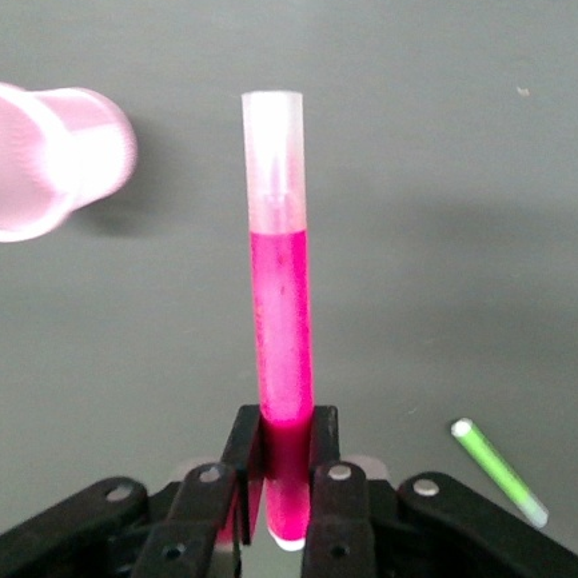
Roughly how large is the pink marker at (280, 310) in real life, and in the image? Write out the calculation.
Real size ≈ 12.9 cm
Edge pixels: (271, 93), (292, 549)
Size in the image = √((292 - 271)² + (549 - 93)²) = 456 px
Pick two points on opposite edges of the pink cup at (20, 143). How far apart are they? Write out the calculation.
Real size ≈ 8.6 cm
Edge pixels: (20, 88), (20, 239)
Size in the image = 239 - 88 = 151 px
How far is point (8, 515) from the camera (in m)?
0.504
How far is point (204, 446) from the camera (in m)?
0.469
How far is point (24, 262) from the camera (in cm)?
41.7
